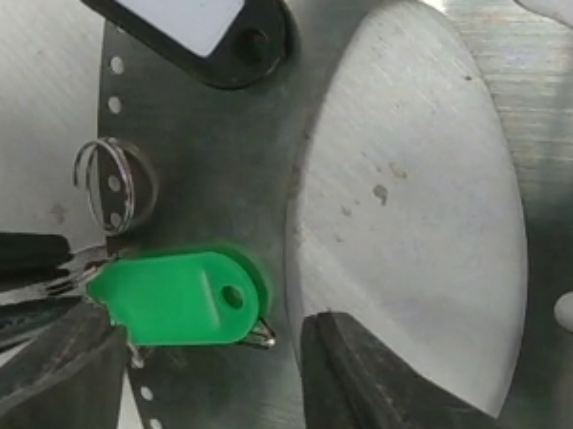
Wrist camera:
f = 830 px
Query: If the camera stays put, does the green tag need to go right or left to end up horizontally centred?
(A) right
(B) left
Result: A
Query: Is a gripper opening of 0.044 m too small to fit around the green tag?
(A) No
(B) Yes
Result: A
